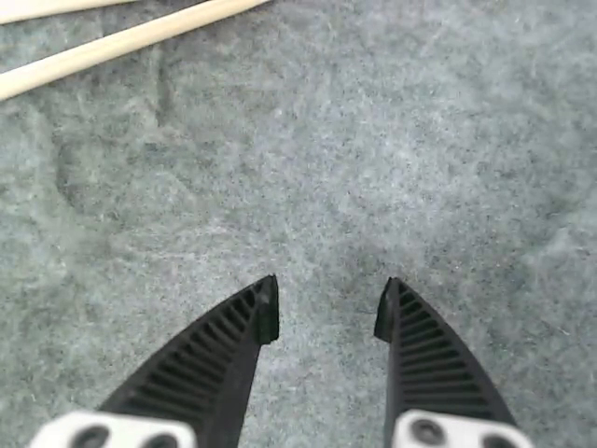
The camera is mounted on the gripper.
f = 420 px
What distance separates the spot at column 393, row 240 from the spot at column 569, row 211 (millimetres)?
68 millimetres

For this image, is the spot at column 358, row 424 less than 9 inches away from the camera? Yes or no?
yes

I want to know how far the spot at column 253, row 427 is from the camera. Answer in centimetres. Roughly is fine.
16 centimetres

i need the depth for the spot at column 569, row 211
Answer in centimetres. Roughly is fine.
16 centimetres

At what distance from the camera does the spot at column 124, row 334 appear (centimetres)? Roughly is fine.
17 centimetres

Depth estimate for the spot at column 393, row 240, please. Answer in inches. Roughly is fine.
7 inches

